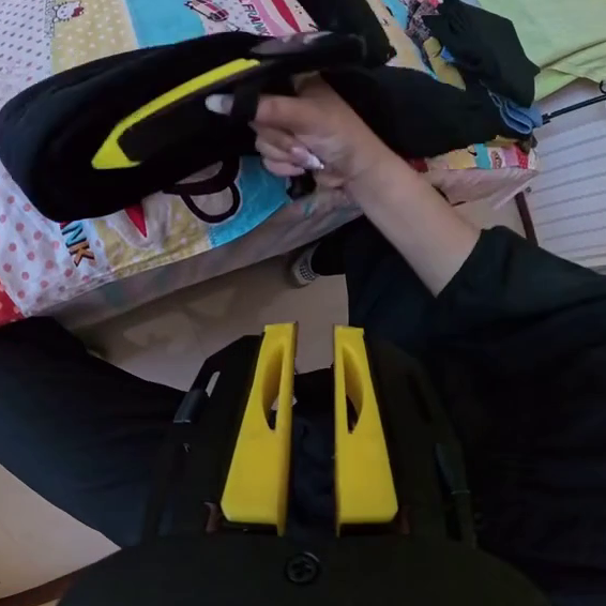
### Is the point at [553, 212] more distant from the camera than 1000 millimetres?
yes

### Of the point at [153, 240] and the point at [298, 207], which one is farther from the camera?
point at [298, 207]

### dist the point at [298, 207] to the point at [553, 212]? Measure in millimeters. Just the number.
2180

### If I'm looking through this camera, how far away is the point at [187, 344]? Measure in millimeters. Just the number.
946

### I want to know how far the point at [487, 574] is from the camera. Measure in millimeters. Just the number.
36

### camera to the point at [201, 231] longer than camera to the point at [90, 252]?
yes

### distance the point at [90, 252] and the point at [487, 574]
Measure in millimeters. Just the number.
381

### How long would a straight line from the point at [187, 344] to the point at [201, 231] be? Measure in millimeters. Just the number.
674

